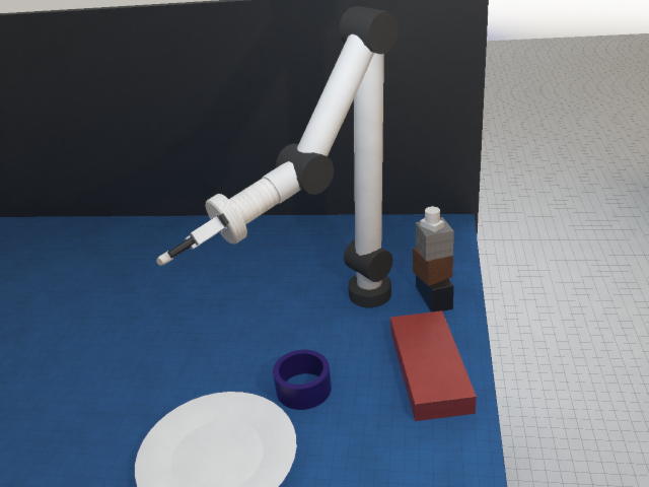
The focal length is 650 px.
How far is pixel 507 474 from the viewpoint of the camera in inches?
66.63

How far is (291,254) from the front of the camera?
1.50m

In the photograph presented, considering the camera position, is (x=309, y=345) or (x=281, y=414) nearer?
(x=281, y=414)

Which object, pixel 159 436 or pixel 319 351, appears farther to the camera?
pixel 319 351

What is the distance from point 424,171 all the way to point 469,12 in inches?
14.65

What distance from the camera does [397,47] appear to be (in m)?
1.39

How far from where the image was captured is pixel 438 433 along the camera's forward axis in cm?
101.9

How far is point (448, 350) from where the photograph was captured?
112.0cm

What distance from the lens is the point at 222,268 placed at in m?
1.47

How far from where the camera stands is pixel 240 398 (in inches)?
43.35

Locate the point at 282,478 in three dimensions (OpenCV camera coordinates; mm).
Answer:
(-62, 345, 954)

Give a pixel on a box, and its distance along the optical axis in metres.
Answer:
[431,366], 1.089 metres

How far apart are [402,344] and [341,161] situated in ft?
1.85

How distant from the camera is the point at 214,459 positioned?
1008 mm

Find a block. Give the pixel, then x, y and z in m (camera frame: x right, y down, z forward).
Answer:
(434,241), at (0.204, -0.003, 1.205)

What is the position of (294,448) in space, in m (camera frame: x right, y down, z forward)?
(-0.046, 0.316, 0.998)

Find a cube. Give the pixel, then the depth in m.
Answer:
[432, 268], 1.233 m

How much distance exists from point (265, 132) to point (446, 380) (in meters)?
0.76

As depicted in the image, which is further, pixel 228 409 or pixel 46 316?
pixel 46 316

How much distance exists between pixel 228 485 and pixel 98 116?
0.99 m
